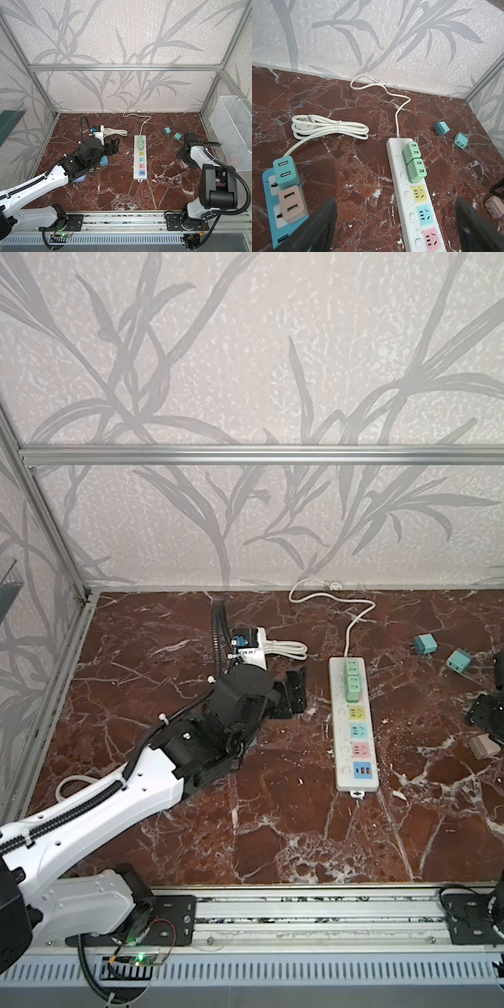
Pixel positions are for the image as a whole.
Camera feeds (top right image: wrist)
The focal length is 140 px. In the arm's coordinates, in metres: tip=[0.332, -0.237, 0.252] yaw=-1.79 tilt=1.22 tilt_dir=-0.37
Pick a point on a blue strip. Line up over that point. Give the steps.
Blue strip: pixel (270, 181)
Spot straight below the gripper: (344, 240)
Offset right in the image ≈ -0.145 m
Offset up in the image ≈ 0.073 m
Image right, in the arm's axes = (cos(yaw), sin(yaw)) = (cos(-1.79), sin(-1.79)) = (-0.217, -0.976)
Image up, in the arm's axes = (-sin(yaw), cos(yaw)) = (0.976, -0.217)
Move = offset right · image right + offset up · image up = -0.145 · (-0.217, -0.976) + 0.073 · (0.976, -0.217) = (0.103, 0.126) m
Target = tip + move = (0.332, -0.237) + (0.103, 0.126) = (0.435, -0.111) m
Length of the move = √(0.103² + 0.126²) = 0.163 m
Already lined up (within 0.02 m)? 0.163 ≥ 0.02, so no
